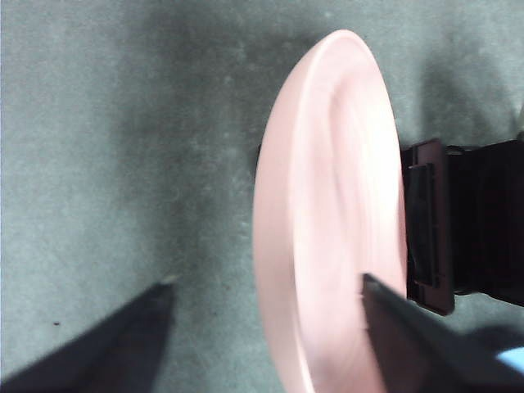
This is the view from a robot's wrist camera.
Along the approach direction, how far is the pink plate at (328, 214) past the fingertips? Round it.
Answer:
approximately 10 cm
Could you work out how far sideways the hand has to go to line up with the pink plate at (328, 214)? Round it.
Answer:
right: 4 cm
